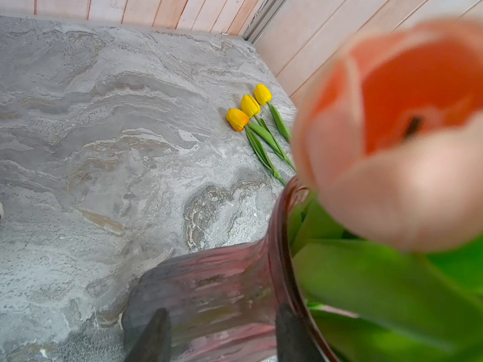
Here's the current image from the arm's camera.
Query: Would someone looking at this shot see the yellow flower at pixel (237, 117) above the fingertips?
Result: Yes.
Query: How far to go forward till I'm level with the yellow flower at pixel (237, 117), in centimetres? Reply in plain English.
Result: The approach depth from the fingertips to the yellow flower at pixel (237, 117) is about 39 centimetres.
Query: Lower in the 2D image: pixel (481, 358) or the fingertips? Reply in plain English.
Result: Pixel (481, 358) is lower in the 2D image.
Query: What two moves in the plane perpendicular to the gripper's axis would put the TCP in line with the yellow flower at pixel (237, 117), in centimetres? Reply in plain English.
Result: To line the gripper up with the yellow flower at pixel (237, 117) in its own frame, it should move 2 centimetres to the right and 4 centimetres down.
